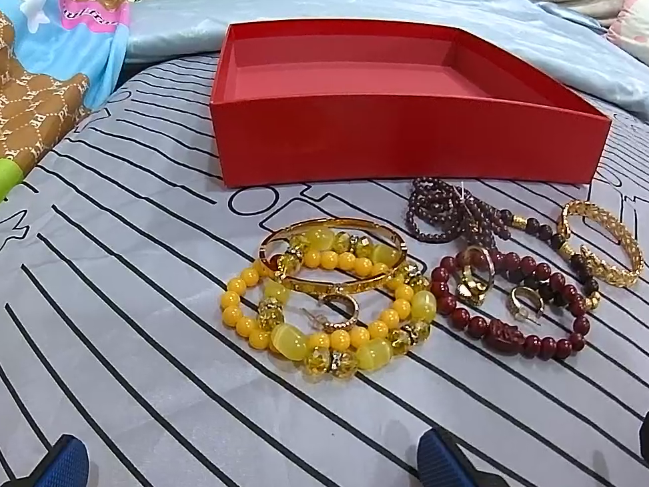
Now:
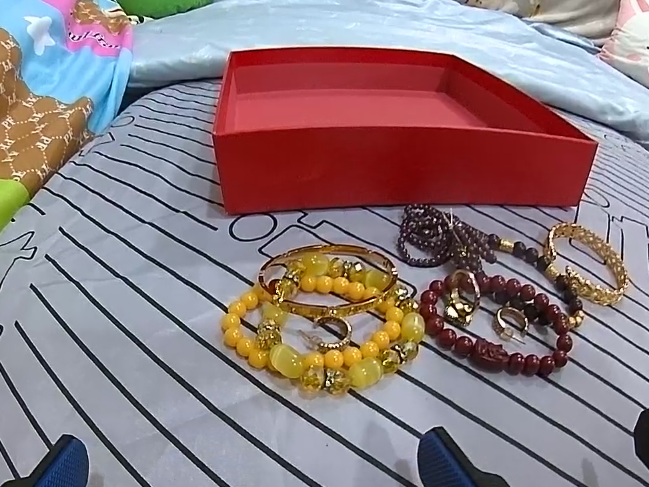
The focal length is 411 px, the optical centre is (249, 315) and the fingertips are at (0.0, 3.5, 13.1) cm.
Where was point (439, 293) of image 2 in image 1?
[450, 271]
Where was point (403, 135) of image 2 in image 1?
[411, 105]
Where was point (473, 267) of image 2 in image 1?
[486, 244]
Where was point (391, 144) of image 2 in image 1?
[398, 114]
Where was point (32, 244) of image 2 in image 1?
[24, 223]
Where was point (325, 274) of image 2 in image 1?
[330, 249]
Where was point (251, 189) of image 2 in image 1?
[251, 161]
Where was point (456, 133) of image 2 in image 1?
[467, 103]
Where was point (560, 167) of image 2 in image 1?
[573, 142]
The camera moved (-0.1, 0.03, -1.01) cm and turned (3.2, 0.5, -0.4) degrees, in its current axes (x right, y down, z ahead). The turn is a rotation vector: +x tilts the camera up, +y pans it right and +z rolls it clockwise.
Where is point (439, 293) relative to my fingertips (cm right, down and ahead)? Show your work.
Same point in image 1: (450, 271)
Lens distortion: too large to triangulate
Estimated depth ≈ 16.8 cm
Right of the camera ≈ 8.4 cm
Down from the camera ≈ -0.9 cm
From the fingertips = (right, down, depth) − fingertips = (8.4, -0.9, 16.8) − (0.0, 3.5, 13.1) = (8.4, -4.4, 3.7) cm
Between the fingers? no
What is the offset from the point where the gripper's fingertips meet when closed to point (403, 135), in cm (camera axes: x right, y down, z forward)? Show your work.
Same point in image 1: (411, 105)
Lens distortion: too large to triangulate
Estimated depth ≈ 18.2 cm
Right of the camera ≈ 7.8 cm
Down from the camera ≈ -9.0 cm
From the fingertips = (right, down, depth) − fingertips = (7.8, -9.0, 18.2) − (0.0, 3.5, 13.1) = (7.8, -12.5, 5.1) cm
Between the fingers? no
